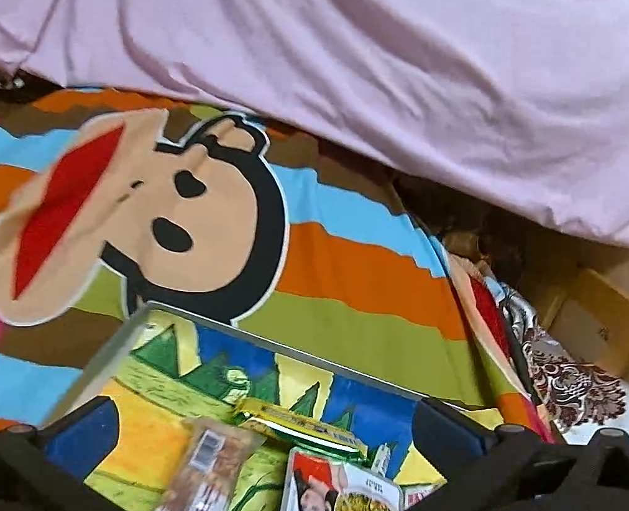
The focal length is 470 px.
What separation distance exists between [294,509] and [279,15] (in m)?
0.62

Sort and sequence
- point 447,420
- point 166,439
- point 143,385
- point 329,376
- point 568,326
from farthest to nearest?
point 568,326 → point 329,376 → point 143,385 → point 166,439 → point 447,420

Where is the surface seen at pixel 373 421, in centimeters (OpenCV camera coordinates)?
(5.3, 14.2, 37.7)

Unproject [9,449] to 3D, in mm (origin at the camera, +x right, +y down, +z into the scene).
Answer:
(-61, 39, 73)

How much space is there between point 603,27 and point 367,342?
22.98 inches

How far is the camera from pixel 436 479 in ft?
1.13

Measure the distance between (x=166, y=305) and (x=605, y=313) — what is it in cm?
59.0

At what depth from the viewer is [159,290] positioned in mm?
406

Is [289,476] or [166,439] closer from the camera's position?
[289,476]

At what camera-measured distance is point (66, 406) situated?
26.5 cm

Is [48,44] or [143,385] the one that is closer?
[143,385]

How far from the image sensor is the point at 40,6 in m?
0.58

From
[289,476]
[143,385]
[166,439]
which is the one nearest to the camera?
[289,476]

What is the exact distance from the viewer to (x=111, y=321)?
0.35m

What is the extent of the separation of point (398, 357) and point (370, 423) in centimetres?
8.2

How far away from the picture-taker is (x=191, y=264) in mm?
438

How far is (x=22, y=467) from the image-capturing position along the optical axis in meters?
0.07

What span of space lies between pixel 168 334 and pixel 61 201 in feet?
0.55

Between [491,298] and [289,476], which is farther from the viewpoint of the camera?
[491,298]

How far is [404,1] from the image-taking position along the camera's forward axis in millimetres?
572

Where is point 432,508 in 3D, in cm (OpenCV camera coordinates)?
(2.1, 4.1, 6.6)

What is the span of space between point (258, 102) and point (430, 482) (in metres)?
0.50

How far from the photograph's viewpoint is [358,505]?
0.902ft
